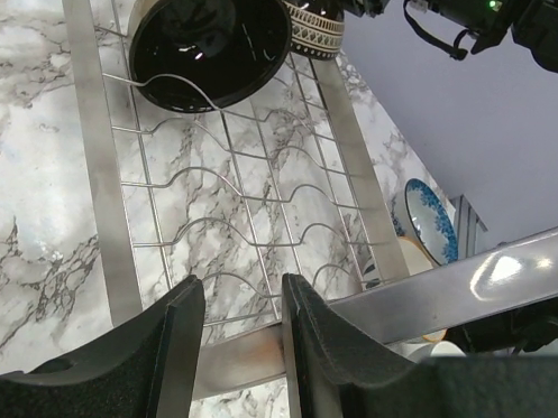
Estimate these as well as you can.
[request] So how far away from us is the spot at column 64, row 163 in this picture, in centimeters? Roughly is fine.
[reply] around 28 centimeters
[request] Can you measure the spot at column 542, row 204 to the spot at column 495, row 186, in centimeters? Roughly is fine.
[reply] around 9 centimeters
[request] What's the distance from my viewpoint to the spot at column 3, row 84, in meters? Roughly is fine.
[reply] around 0.27 meters
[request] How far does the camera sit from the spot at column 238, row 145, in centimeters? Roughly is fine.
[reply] around 42 centimeters
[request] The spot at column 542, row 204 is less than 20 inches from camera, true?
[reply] nope
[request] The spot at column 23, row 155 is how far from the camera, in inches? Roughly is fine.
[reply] around 10 inches
